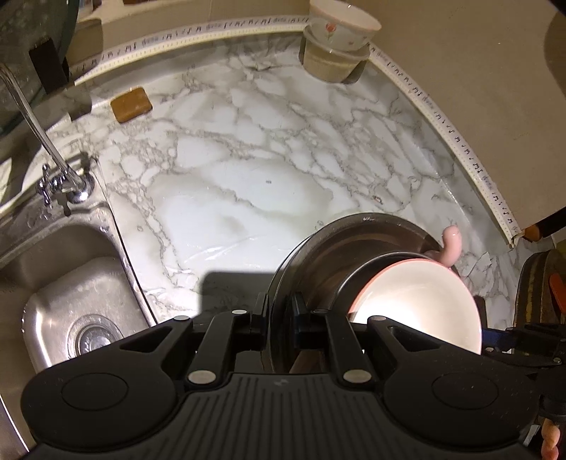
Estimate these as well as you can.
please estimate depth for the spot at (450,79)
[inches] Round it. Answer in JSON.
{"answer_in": 11}
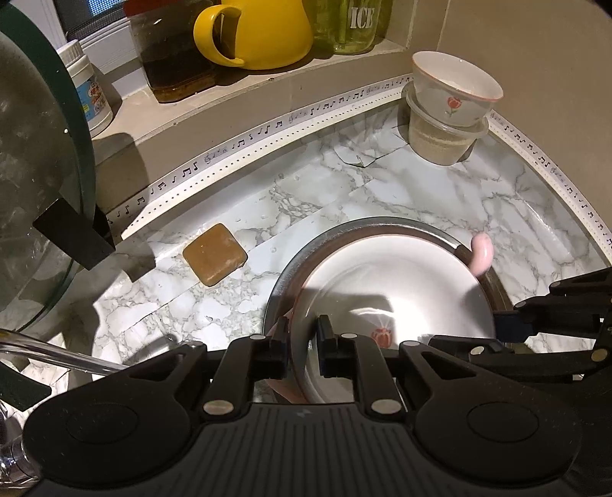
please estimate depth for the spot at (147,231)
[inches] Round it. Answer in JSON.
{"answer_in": 10}
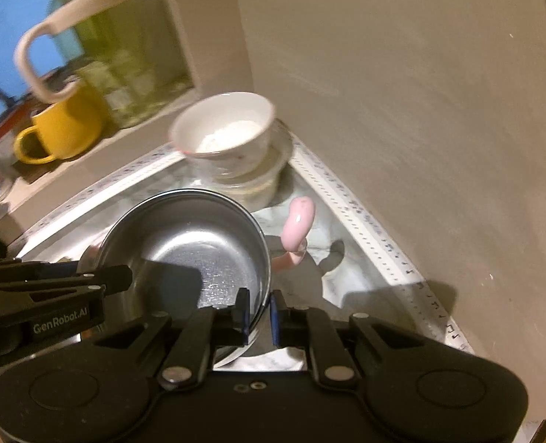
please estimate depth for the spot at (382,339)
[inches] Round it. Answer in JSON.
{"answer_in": 3}
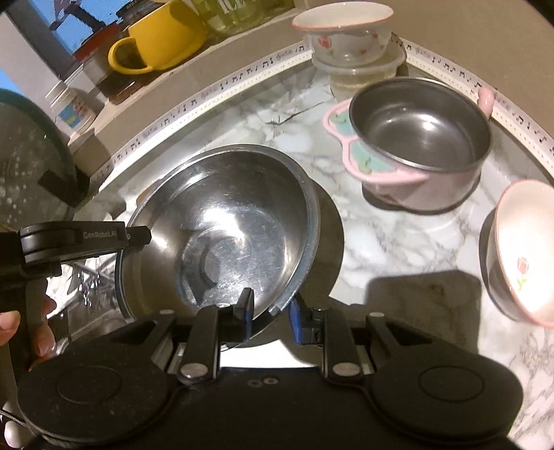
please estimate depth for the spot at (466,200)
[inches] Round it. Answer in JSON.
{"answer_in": 8}
